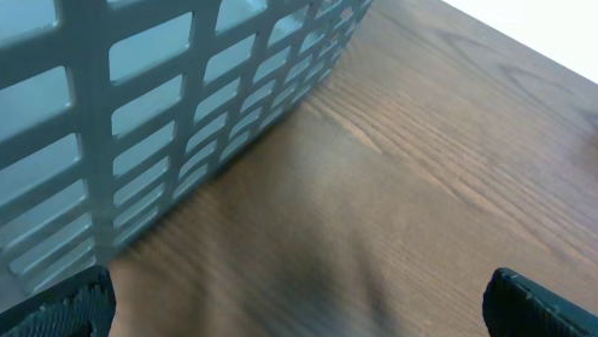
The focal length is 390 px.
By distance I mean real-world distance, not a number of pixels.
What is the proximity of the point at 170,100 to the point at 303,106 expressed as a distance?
0.209 metres

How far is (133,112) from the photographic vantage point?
12.3cm

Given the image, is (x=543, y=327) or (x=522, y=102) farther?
(x=522, y=102)

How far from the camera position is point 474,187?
33.9cm

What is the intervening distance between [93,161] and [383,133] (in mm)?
270

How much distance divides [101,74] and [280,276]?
7.10 inches

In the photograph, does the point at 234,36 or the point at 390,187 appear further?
the point at 390,187

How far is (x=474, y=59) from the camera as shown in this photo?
1.545ft

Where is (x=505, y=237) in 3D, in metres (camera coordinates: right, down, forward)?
(0.166, 0.055, 0.316)

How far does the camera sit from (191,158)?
0.186 metres

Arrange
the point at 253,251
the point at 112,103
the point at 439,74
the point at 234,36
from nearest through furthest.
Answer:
1. the point at 112,103
2. the point at 234,36
3. the point at 253,251
4. the point at 439,74

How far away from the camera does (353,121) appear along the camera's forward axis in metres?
0.342

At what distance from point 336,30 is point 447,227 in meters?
0.174

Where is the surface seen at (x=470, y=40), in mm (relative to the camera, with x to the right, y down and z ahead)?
(221, -165, 496)

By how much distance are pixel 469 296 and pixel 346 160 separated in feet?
0.428

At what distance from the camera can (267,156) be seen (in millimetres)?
292

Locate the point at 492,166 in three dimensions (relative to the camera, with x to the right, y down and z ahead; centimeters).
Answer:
(17.9, -0.2, 36.2)

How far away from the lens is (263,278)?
239 millimetres

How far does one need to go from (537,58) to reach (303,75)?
43.7cm

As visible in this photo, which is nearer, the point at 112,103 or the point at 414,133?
the point at 112,103

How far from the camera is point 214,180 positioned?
0.267 meters

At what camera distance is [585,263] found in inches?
12.75

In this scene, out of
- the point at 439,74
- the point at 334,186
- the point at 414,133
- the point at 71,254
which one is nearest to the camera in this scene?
the point at 71,254
